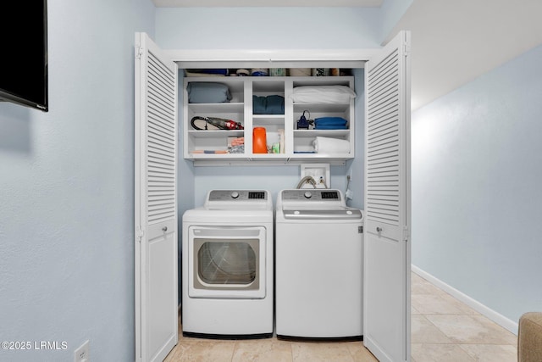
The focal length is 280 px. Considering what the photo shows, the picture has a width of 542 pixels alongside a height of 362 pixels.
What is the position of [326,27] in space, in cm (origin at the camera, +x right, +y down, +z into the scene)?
(43, -120, 221)

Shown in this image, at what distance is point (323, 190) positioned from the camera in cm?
257

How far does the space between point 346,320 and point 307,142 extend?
1.65m

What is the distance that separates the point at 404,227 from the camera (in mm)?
1683

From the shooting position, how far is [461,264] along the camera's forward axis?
2.98m

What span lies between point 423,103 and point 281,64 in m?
2.57

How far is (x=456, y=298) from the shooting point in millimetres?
3010

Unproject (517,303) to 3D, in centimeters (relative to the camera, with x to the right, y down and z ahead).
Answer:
(199, 99, 228)

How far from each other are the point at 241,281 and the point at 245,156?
1078mm

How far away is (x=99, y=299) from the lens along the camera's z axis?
57.0 inches

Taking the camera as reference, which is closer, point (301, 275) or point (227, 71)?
point (301, 275)

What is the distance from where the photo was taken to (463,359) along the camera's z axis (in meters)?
1.99

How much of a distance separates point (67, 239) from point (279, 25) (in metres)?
2.01

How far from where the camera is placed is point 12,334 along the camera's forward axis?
100 cm

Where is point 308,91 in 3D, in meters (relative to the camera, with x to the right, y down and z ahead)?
(0.35, -0.83, 2.60)

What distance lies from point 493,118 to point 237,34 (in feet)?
7.83

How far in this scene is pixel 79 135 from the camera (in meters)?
1.31

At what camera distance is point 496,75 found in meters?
2.54

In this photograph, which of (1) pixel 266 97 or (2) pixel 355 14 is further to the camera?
(1) pixel 266 97

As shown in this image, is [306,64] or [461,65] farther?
[461,65]

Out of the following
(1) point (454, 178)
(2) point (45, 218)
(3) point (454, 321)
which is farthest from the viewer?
(1) point (454, 178)

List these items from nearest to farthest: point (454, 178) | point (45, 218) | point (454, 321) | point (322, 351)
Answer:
point (45, 218) → point (322, 351) → point (454, 321) → point (454, 178)

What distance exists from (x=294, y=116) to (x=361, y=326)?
1.95m
